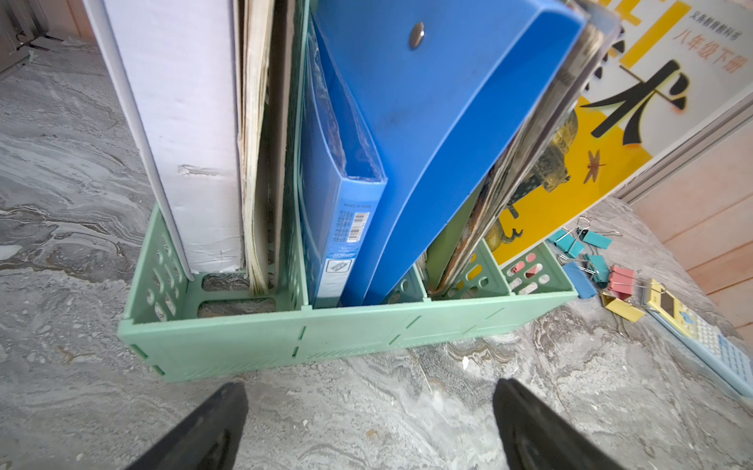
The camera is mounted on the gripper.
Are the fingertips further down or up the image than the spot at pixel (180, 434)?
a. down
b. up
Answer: b. up
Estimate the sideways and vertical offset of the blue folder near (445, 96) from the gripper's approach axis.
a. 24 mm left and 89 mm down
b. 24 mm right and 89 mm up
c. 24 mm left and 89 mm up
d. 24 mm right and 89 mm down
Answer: b. 24 mm right and 89 mm up
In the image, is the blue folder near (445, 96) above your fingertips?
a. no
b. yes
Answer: b. yes
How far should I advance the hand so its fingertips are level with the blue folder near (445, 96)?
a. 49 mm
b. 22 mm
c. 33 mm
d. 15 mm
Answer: c. 33 mm
